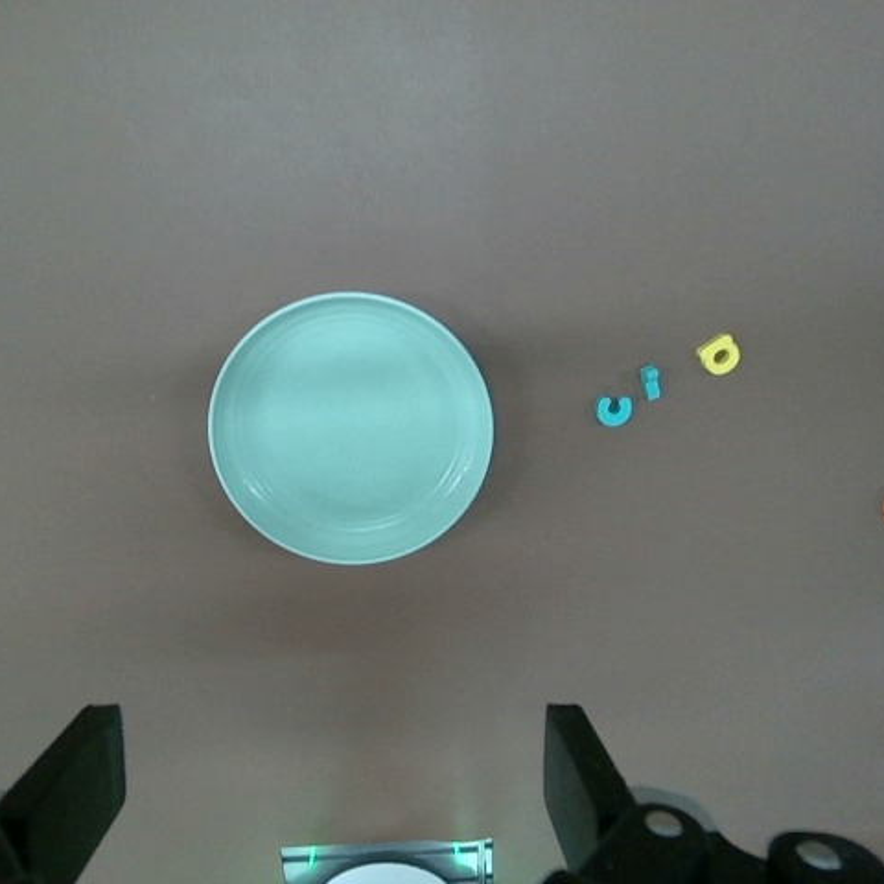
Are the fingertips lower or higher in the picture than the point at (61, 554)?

The fingertips are lower in the picture.

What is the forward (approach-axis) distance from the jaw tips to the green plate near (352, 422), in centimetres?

35.7cm more.

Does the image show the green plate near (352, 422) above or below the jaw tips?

The green plate near (352, 422) appears above the jaw tips in the image.

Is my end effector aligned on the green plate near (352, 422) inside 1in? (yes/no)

no

